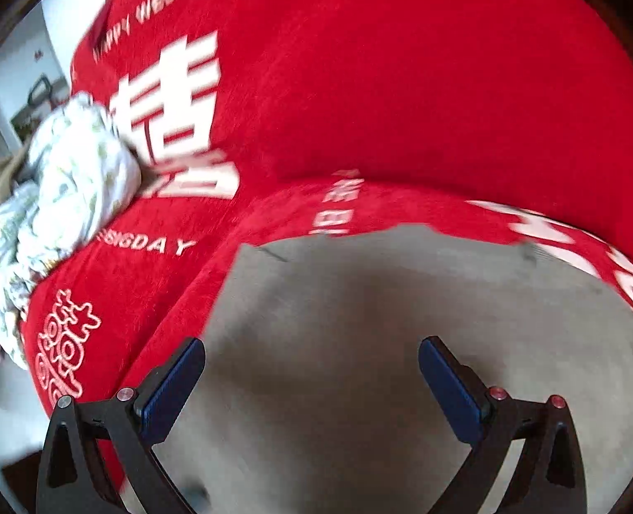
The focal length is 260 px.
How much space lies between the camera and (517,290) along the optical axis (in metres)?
0.16

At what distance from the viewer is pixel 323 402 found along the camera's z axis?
0.14 metres

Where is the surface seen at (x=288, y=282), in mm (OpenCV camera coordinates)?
(-22, 20, 199)

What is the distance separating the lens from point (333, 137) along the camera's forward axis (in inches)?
10.21

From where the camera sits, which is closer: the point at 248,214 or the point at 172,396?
the point at 172,396

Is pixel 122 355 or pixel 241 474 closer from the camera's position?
pixel 241 474

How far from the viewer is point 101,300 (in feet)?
0.80

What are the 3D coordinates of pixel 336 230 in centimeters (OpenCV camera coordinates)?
(2.0, -2.6, 25.4)

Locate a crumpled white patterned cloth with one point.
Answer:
[63, 195]

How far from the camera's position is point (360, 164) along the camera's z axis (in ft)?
0.93

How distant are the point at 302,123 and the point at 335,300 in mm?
199

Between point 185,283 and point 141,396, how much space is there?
23.4 centimetres

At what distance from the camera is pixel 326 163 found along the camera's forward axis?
0.30 meters

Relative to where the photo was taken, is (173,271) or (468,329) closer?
(468,329)

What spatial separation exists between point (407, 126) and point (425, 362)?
0.22 m

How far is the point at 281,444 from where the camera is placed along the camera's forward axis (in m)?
0.12

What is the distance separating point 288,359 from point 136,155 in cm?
50.0

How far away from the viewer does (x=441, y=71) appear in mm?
167
